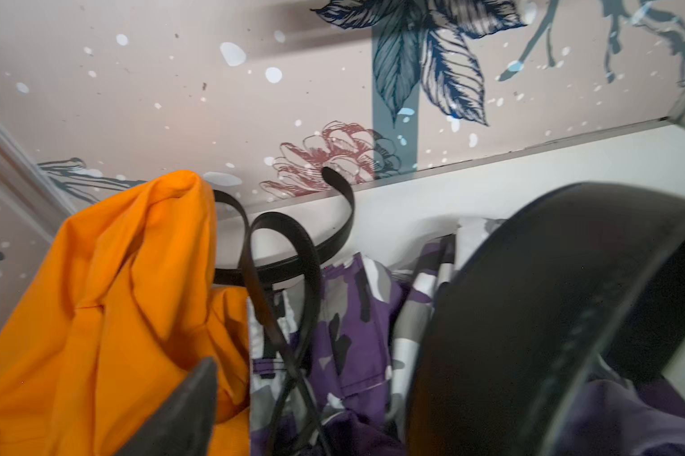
**Would lining up on the strap at [281, 271] mean heading right? Yes or no?**
no

**What's the remaining forward stroke to the strap at [281, 271], in centimeters? Just the number.**
25.5

